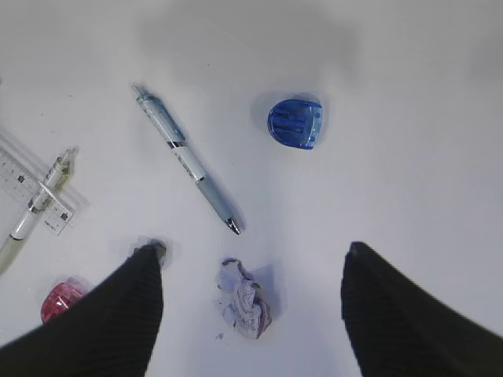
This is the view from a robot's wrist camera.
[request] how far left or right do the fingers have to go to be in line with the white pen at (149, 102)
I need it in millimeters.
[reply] Left by 77 mm.
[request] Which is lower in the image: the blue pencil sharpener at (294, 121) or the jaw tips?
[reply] The jaw tips.
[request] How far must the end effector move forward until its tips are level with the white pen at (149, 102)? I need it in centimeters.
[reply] 21.2 cm.
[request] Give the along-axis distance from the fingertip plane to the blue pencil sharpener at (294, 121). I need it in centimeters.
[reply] 18.4 cm.
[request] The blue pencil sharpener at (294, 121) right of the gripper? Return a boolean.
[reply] True
